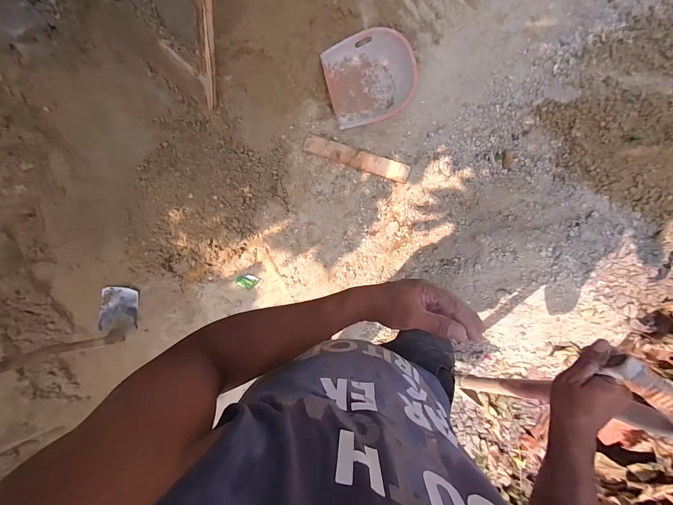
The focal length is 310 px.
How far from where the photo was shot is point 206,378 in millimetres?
354

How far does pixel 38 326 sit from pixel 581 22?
9.350 ft

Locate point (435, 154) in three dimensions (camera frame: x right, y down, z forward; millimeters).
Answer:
(467, -464, 1472)

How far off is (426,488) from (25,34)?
238.9 cm

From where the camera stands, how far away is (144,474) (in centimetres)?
27.0

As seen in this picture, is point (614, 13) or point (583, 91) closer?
point (583, 91)

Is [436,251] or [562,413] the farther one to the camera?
[436,251]

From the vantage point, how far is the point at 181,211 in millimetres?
1378

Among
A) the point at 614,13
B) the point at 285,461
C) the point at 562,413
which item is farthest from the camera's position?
the point at 614,13

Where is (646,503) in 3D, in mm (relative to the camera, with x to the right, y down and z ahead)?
(869, 703, 872)

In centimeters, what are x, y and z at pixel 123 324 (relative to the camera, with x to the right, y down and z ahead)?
(-99.8, 33.9, 145.5)

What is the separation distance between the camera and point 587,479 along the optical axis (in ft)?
1.29

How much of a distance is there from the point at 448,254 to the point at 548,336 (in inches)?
18.66

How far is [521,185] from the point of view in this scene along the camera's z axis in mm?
1291

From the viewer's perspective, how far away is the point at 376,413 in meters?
0.33

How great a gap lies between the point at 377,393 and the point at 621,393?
325mm

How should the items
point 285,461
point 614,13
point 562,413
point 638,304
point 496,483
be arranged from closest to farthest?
point 285,461 < point 562,413 < point 638,304 < point 496,483 < point 614,13

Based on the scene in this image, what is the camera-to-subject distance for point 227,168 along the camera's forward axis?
57.62 inches

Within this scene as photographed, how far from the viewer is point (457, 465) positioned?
290mm

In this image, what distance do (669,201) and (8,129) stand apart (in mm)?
2737

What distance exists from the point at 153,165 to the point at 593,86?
76.46 inches

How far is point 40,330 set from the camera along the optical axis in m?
1.41

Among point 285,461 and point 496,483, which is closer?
point 285,461
